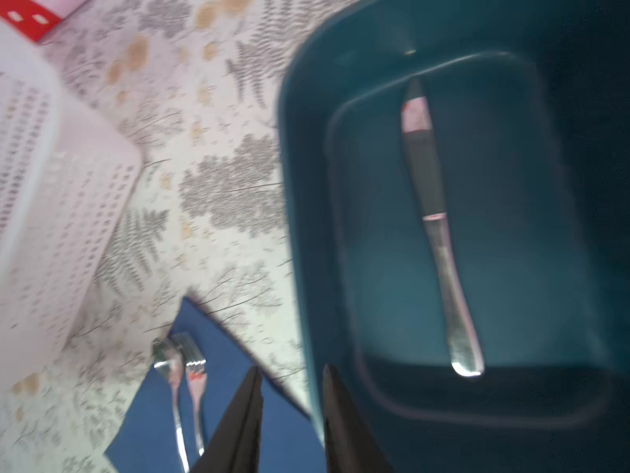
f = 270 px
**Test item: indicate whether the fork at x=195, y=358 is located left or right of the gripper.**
left

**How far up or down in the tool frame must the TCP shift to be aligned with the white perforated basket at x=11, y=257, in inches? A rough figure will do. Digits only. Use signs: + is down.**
1

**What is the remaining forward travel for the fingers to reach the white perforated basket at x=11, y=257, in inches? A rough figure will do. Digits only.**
5

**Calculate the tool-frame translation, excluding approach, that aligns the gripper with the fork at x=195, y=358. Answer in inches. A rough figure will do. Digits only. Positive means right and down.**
[-4, 5]

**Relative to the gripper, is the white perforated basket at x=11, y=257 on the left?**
Yes.

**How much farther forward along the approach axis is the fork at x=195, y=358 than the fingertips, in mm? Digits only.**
114

